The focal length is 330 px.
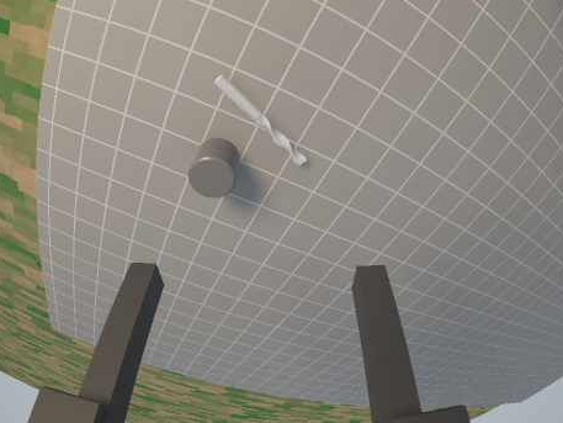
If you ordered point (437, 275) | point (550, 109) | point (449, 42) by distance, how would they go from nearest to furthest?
1. point (449, 42)
2. point (550, 109)
3. point (437, 275)

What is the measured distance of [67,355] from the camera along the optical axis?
202.6 cm

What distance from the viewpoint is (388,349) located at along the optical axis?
0.082 m

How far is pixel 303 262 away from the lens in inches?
11.09

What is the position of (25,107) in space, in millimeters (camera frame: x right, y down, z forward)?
(-883, -356, 848)

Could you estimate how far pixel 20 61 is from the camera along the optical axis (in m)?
0.745

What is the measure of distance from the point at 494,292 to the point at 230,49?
0.373 m

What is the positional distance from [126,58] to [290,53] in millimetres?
101

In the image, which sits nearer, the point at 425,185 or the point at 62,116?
the point at 62,116

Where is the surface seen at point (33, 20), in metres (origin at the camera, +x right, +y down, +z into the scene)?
(-0.749, -0.581, 0.673)

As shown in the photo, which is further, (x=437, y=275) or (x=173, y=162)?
(x=437, y=275)

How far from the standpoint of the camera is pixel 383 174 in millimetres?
227

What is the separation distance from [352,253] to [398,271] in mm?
56

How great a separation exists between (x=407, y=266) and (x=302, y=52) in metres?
0.212

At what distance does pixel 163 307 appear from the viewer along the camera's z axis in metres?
0.328

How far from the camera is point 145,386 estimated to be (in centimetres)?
225.6

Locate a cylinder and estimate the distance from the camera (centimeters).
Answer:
(214, 168), 19.1 centimeters

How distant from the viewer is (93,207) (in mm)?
244
